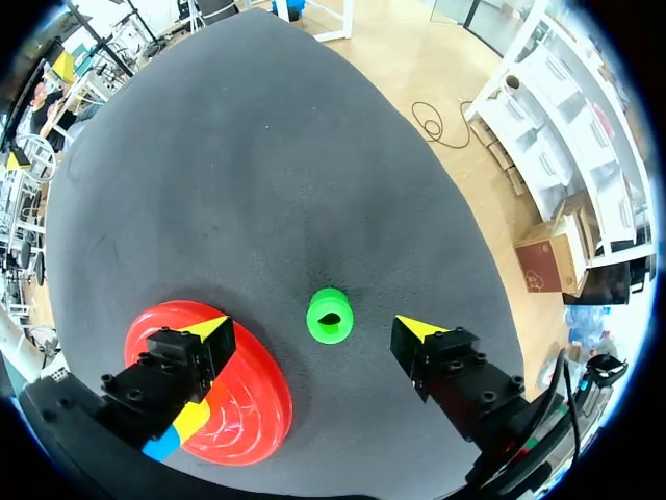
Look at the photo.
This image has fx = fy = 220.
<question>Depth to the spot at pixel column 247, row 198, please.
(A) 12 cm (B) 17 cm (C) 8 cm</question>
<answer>B</answer>
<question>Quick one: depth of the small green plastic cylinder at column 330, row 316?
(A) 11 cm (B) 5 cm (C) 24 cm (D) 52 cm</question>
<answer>A</answer>
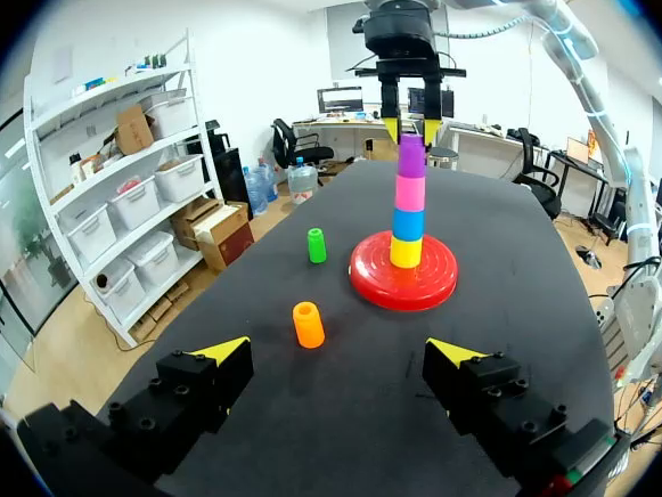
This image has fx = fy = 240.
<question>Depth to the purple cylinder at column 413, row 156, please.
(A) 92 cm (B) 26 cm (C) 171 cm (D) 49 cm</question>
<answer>B</answer>
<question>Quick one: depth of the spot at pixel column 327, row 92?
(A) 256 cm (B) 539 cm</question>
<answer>A</answer>
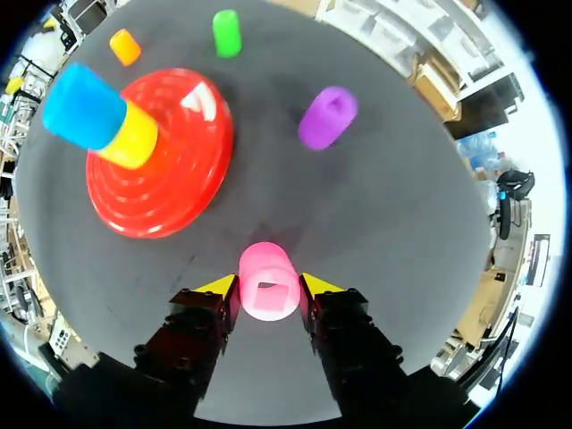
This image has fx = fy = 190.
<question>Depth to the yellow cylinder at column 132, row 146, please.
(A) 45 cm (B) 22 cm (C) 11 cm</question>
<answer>C</answer>
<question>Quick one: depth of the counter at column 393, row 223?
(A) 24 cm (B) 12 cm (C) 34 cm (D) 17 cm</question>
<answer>D</answer>
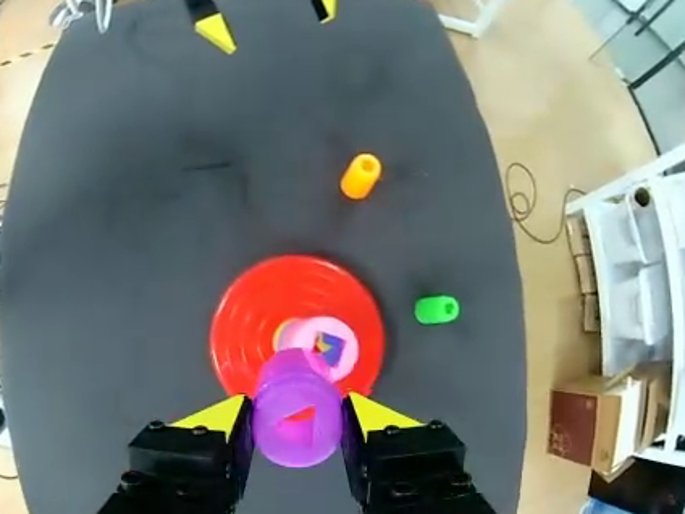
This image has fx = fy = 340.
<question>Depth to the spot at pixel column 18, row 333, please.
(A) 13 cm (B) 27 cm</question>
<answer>B</answer>
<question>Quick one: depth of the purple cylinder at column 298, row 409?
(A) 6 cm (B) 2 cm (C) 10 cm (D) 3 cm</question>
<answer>C</answer>
